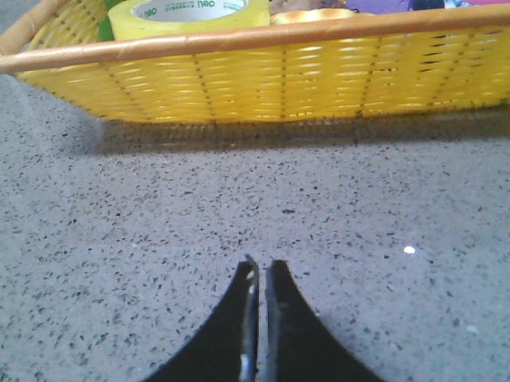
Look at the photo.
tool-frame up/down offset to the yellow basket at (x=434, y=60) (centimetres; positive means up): +5.9
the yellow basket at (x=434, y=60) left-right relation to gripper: right
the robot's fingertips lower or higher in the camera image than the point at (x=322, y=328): higher
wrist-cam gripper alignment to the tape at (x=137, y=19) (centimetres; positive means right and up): [-7.6, +8.1]
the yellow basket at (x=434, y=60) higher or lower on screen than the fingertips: higher
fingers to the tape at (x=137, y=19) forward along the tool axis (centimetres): 17.8
